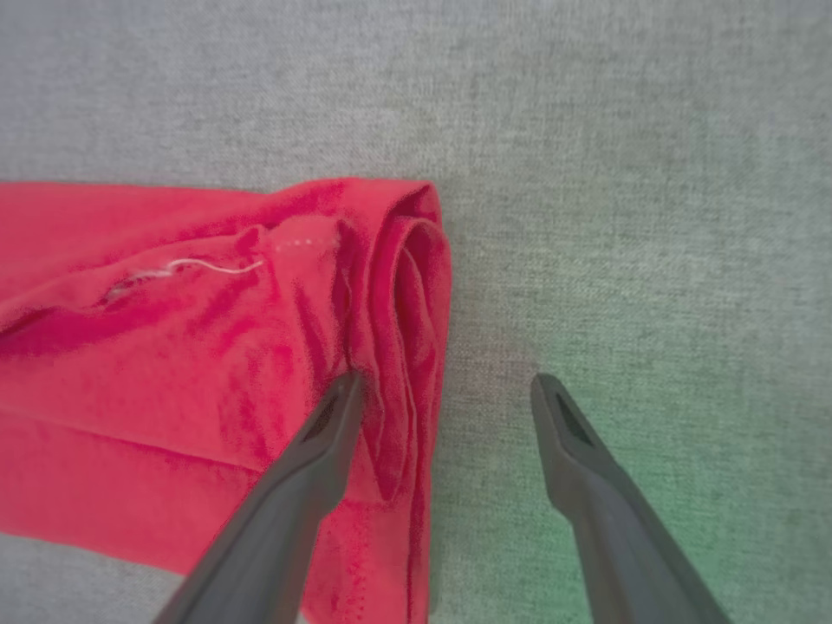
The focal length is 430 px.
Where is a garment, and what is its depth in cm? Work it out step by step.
Pixel: (127, 326)
Edge pixels: (169, 188), (169, 568)
Span in pixels = 568 - 188 = 380 px
Actual span ≈ 10.9 cm
Depth = focal length · actual span / span in pixels = 430 · 10.9 / 380 = 12.3 cm
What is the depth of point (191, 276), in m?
0.11
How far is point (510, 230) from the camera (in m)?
0.11
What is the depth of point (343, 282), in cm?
9.8
